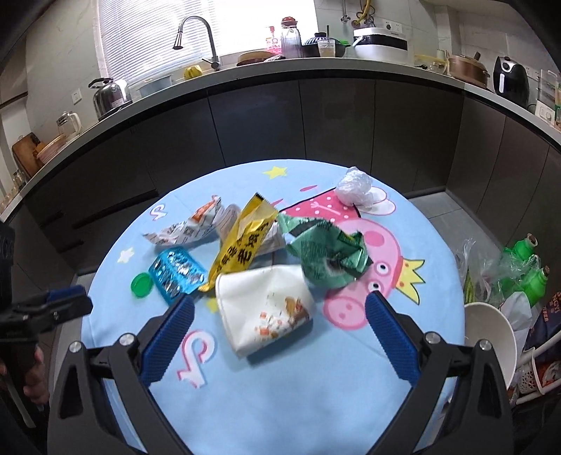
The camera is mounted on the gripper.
- the yellow wrapper at [244, 242] z distance from camera (cm): 22.6
- spatial distance the light blue cartoon cloth at [281, 403] to the crushed paper cup at [265, 312] (cm): 8.6
- foreground pick, the green lid at [141, 284] vs the light blue cartoon cloth at [281, 403]: light blue cartoon cloth
- depth to the crushed paper cup at [265, 312] (cm): 17.3
- the blue blister pack at [177, 274] distance to camera (cm): 24.6
- extra depth of the dark kitchen counter at [316, 70] over the green foil wrapper at [326, 254] (cm): 40.8
